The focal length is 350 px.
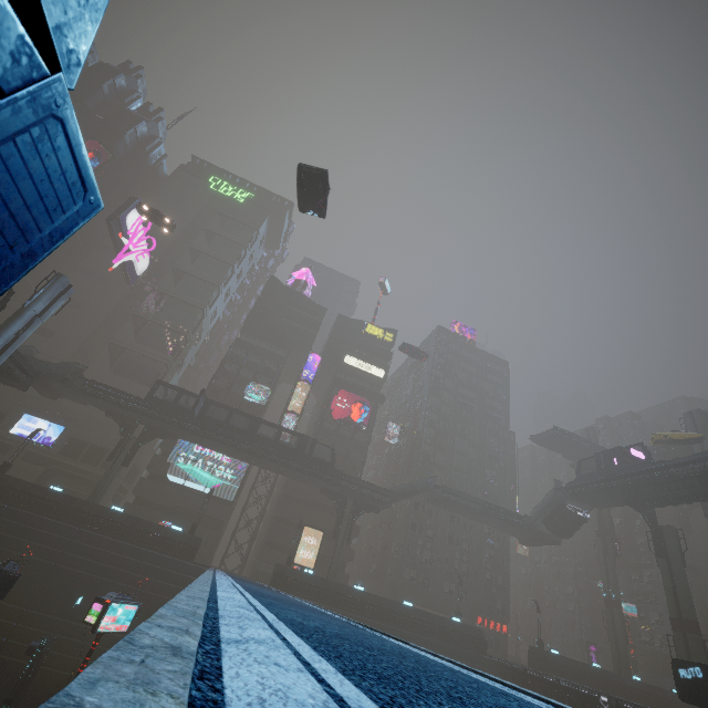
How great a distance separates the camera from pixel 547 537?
45.7 m

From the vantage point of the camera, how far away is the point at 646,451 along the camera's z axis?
35312mm

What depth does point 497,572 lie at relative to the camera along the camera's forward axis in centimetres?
5128

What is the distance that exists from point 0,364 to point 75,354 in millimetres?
31803

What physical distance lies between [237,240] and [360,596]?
214ft

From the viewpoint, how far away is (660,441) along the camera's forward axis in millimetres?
39125

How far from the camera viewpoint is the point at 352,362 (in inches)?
2424

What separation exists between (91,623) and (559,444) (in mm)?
59795

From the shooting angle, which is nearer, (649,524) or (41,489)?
(41,489)

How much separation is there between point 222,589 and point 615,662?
6296cm

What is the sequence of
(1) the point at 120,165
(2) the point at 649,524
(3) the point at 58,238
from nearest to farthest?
(3) the point at 58,238 < (2) the point at 649,524 < (1) the point at 120,165

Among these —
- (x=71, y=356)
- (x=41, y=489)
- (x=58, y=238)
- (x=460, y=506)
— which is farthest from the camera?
(x=71, y=356)

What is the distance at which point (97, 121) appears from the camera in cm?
7138

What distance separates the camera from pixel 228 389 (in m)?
50.9

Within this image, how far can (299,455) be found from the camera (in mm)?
41062

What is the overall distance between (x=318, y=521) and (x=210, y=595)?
155 feet

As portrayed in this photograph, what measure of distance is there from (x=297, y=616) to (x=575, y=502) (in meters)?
49.7

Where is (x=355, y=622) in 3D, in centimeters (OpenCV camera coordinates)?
(5, 805, 1062)

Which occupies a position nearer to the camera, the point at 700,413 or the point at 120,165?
the point at 700,413

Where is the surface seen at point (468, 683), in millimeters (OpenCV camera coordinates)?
(1203, 3459, 3721)

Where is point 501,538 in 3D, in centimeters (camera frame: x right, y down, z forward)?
(2323, 2897, 5569)

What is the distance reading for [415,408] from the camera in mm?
64500
